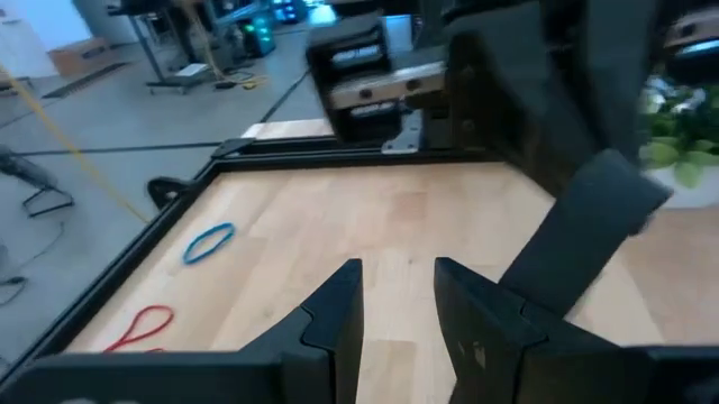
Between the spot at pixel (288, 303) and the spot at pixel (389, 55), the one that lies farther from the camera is the spot at pixel (288, 303).
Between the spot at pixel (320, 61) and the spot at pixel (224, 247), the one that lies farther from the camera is the spot at pixel (224, 247).
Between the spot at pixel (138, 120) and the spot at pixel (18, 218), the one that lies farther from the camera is the spot at pixel (138, 120).
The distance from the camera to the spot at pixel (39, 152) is 334.3 centimeters.
